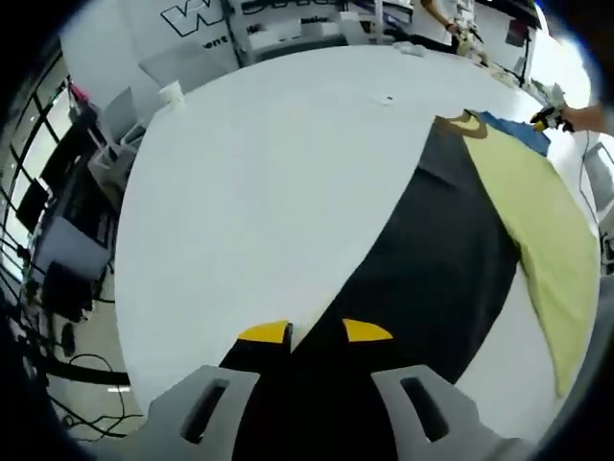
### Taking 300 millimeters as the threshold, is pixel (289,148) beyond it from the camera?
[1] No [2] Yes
[1]

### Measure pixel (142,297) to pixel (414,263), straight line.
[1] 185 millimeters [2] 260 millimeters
[2]

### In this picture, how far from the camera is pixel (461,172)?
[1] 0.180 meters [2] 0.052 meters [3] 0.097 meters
[1]

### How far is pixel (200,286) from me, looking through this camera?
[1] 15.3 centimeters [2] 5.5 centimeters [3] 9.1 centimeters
[1]

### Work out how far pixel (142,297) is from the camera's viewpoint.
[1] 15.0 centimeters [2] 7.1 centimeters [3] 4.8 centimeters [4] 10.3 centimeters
[1]

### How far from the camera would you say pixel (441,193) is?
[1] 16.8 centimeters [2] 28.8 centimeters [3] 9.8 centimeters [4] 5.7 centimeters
[1]

